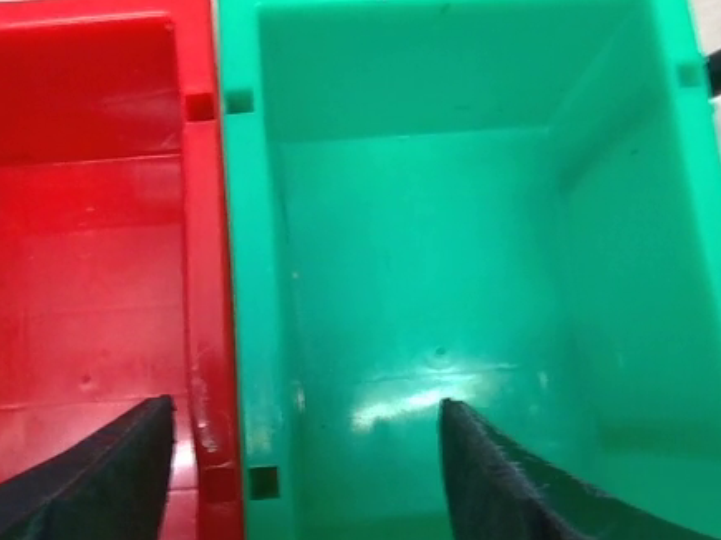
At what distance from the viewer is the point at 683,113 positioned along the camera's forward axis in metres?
0.16

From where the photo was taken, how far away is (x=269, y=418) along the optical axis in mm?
140

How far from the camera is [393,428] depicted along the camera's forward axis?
0.699ft

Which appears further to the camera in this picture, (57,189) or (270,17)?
(57,189)

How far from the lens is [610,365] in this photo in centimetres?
20.1

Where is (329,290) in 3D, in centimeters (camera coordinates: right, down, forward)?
(-1.1, 0.7, 22.4)

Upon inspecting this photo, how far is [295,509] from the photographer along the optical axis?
0.14 meters

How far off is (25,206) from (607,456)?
0.21 meters

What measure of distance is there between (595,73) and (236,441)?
148 mm

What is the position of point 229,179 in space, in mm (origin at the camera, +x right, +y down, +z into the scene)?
(-32, -22, 156)

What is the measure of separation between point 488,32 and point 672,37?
0.152ft

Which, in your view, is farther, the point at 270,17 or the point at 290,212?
the point at 290,212

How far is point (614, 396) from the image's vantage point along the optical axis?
0.20 m

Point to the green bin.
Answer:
[463, 285]

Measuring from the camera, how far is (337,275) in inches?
8.86

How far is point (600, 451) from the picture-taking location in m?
0.21

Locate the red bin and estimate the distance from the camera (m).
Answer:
[48,267], 0.221 m

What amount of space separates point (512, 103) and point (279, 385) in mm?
130

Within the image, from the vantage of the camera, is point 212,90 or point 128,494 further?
point 212,90
